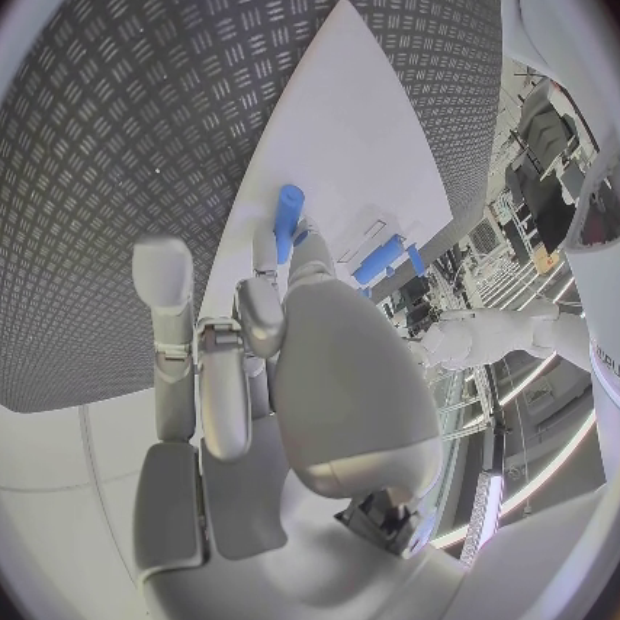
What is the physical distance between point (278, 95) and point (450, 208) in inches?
12.38

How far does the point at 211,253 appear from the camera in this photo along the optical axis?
0.393 feet

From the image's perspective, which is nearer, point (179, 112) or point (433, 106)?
point (179, 112)

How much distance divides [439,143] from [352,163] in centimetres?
9.2

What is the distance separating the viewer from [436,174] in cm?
15.5

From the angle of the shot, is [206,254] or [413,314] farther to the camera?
[413,314]

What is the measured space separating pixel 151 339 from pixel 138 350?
0.096 ft

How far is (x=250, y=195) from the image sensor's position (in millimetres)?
93

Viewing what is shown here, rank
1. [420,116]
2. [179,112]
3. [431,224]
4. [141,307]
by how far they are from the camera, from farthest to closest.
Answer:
[431,224], [141,307], [420,116], [179,112]

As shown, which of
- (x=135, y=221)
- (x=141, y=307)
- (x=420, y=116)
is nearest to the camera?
(x=135, y=221)

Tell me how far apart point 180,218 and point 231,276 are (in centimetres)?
6.1

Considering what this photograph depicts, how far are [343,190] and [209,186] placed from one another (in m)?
0.085

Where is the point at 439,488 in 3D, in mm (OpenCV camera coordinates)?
(1448, 1611, 1595)

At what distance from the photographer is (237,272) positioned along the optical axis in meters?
0.143

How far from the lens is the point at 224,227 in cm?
10.8

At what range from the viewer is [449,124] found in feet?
0.337

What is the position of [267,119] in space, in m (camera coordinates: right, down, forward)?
(-0.018, -0.066, 0.068)

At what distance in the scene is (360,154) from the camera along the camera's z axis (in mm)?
101

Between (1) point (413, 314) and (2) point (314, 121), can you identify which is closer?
(2) point (314, 121)

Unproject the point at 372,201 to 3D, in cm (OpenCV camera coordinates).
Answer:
(5.2, -7.1, 14.6)

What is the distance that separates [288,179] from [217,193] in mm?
39

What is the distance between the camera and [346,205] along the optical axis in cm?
13.7

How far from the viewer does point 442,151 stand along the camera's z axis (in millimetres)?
129
